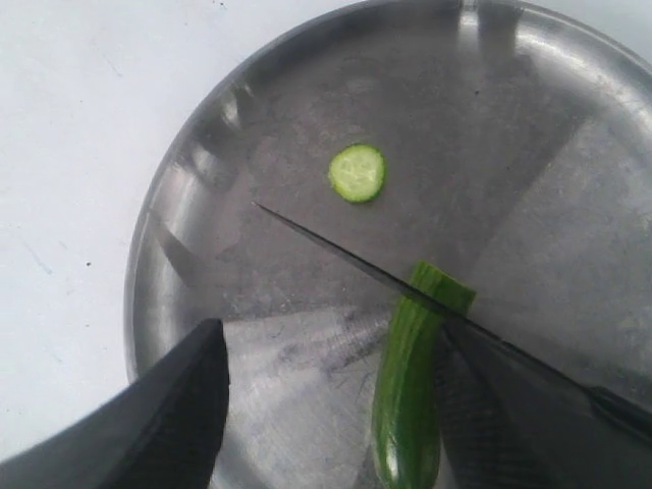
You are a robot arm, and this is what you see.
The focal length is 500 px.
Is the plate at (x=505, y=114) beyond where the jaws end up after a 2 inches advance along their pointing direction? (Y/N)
Y.
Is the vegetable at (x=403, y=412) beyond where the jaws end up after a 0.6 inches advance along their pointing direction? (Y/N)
Y.
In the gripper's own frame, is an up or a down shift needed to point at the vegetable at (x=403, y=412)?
down
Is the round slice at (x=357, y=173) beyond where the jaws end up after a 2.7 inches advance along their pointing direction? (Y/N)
Y.
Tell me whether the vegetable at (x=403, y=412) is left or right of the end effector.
right
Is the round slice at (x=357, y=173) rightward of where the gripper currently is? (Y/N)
Y.
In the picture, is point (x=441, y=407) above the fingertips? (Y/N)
N.
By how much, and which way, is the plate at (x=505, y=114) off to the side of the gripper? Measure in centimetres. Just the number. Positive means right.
+7.8
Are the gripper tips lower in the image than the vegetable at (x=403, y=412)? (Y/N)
N.
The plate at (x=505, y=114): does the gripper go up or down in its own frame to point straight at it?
up
